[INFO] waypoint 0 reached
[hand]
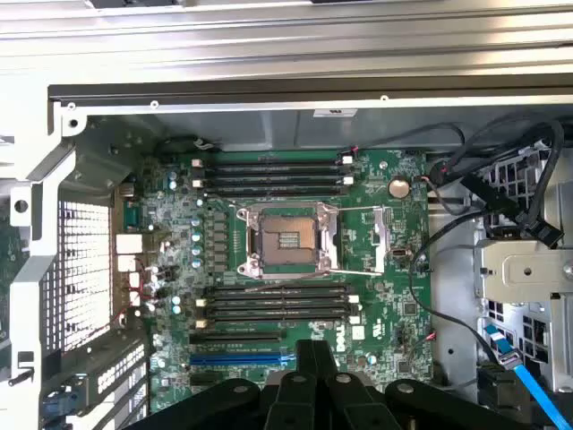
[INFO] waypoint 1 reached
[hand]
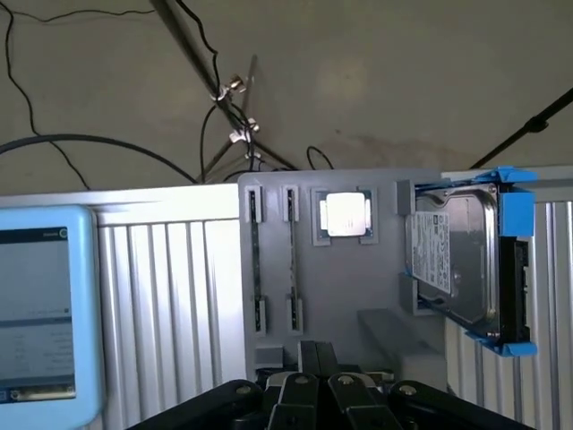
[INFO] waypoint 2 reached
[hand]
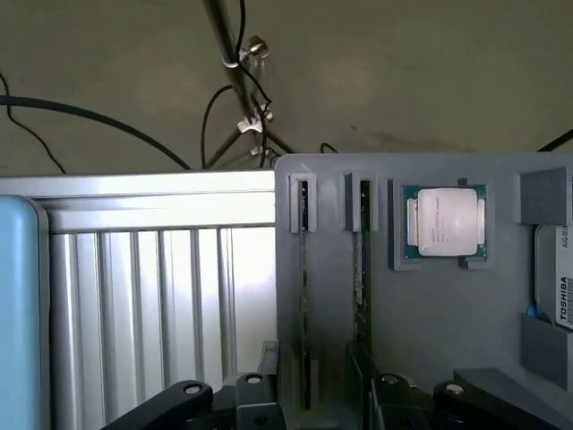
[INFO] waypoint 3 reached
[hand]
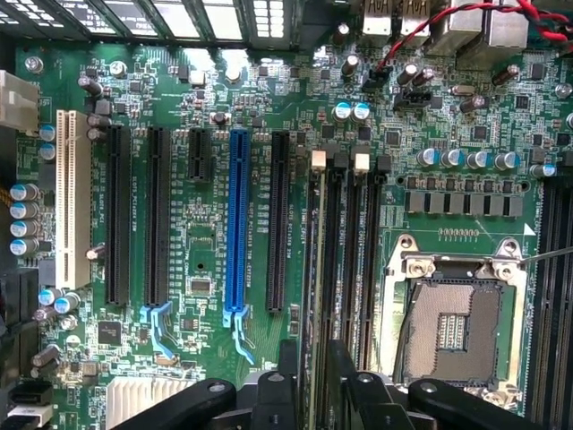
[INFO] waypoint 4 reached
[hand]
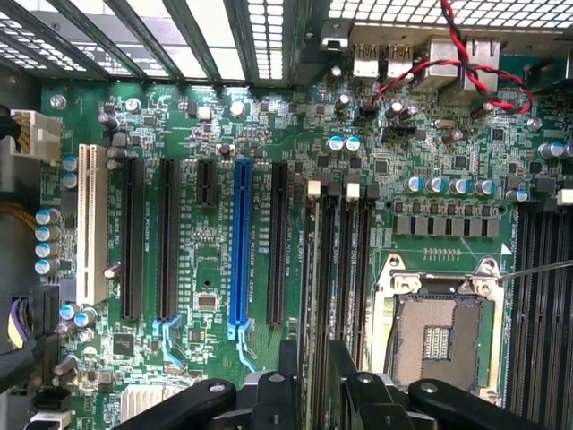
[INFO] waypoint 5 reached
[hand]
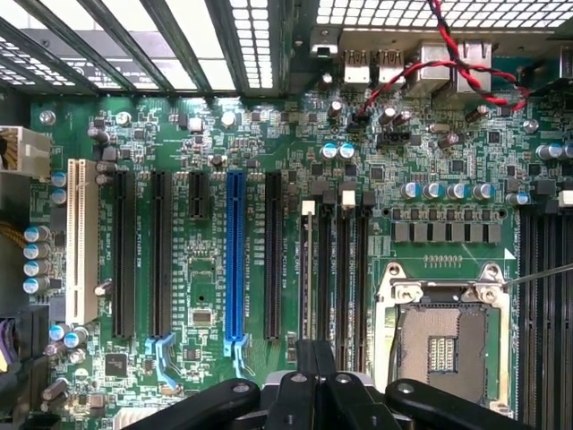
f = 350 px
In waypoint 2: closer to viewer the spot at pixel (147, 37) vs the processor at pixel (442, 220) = The processor at pixel (442, 220)
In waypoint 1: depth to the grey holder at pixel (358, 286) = 36.1 cm
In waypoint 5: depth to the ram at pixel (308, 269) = 19.4 cm
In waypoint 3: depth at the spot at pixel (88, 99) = 17.7 cm
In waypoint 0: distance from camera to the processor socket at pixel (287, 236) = 35.6 cm
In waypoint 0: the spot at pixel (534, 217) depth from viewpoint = 27.3 cm
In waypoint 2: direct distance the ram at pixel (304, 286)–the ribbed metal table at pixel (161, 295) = 9.6 cm
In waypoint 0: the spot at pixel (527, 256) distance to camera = 27.2 cm
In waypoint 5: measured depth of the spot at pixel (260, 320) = 19.7 cm
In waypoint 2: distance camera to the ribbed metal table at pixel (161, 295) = 23.4 cm
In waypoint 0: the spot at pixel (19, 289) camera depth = 20.5 cm
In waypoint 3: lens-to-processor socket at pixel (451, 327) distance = 18.7 cm
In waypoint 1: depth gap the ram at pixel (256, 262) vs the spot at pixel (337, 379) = 24.4 cm
